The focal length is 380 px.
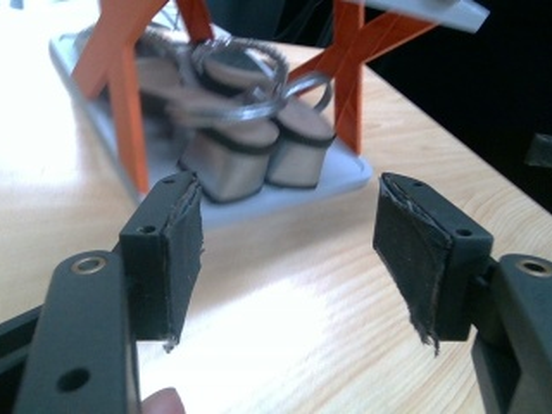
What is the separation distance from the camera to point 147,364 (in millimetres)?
181

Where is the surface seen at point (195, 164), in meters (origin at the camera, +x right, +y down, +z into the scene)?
(-0.056, -0.030, 0.261)

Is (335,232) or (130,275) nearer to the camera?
(130,275)

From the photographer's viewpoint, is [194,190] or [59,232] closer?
[194,190]

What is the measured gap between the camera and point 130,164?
0.788ft

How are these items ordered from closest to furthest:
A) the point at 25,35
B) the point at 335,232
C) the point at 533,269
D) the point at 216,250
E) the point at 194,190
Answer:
the point at 533,269 → the point at 194,190 → the point at 216,250 → the point at 335,232 → the point at 25,35

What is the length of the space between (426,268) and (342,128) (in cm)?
33.1

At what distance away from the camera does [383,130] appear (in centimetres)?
50.1

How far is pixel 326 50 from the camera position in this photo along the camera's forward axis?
395 millimetres

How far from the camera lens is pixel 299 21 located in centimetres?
168.6

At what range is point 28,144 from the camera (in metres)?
0.250

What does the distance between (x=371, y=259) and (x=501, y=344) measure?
0.765 feet

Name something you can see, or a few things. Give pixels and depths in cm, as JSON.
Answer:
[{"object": "heels", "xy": [237, 169], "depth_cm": 25.2}]

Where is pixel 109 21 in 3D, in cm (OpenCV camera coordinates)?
(-10.2, -11.4, 22.6)

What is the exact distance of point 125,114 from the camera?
232 millimetres

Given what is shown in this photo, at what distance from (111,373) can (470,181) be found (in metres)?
0.522

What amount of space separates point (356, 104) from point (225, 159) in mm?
191

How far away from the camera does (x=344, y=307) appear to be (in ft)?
0.838
